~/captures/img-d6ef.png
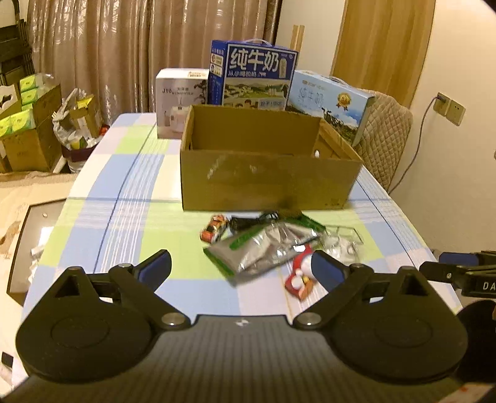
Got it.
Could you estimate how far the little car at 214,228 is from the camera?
37.4 cm

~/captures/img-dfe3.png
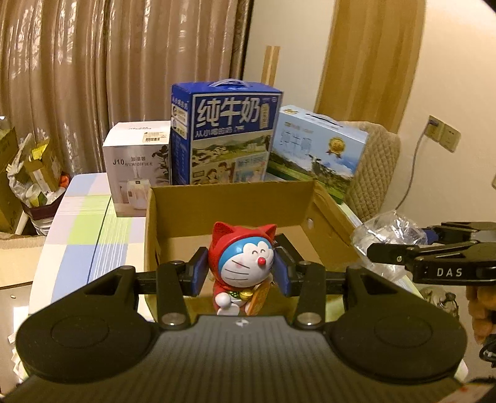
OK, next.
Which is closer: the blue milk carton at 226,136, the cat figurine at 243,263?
the cat figurine

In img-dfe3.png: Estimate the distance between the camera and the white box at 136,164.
41.3 cm

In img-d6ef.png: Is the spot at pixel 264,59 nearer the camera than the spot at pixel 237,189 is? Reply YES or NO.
NO

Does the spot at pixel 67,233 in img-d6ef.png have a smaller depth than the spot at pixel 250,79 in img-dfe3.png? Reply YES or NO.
YES

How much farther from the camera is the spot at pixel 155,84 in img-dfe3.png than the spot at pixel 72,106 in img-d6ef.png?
33.2 cm

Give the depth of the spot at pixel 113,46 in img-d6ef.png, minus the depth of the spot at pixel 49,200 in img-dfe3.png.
37.6 cm

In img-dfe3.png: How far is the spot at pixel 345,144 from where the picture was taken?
55.3 cm

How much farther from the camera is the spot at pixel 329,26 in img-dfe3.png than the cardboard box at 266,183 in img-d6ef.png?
14.1 cm

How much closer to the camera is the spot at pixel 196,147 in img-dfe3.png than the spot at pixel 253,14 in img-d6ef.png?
72.0 cm

